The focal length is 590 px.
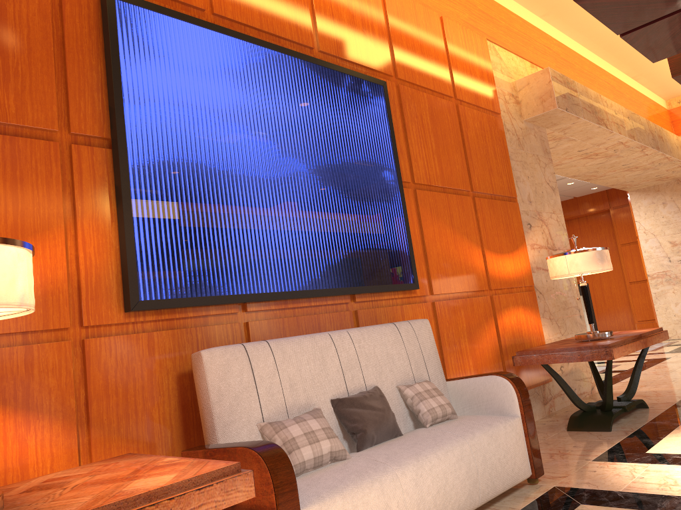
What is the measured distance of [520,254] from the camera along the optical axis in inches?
201

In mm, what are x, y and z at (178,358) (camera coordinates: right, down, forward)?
(-705, 556, 2566)

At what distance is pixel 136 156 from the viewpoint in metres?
2.57

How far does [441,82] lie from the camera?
188 inches

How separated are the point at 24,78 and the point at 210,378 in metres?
1.41

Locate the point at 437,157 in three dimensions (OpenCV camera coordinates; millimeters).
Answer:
(734, -560, 4468)

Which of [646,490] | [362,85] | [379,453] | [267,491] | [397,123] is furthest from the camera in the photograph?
[397,123]

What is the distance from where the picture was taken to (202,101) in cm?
290

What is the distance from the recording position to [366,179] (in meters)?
3.70

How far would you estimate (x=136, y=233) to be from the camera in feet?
8.18

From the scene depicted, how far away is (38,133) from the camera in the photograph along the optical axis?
2359 millimetres

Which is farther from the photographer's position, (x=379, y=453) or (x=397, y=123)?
(x=397, y=123)

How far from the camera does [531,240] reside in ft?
17.8

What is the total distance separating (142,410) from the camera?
2.40 meters

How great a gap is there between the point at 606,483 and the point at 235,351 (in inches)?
78.3

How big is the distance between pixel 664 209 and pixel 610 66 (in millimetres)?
3429

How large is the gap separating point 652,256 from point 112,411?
10616mm

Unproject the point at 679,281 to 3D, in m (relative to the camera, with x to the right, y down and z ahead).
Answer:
(5.96, 0.89, 10.36)

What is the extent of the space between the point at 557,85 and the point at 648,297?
25.8 feet

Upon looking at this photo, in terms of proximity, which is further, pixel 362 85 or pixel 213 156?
pixel 362 85

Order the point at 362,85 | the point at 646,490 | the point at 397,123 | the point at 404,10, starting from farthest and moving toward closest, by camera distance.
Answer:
1. the point at 404,10
2. the point at 397,123
3. the point at 362,85
4. the point at 646,490

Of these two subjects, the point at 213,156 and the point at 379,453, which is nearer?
the point at 379,453

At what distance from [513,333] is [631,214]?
348 inches
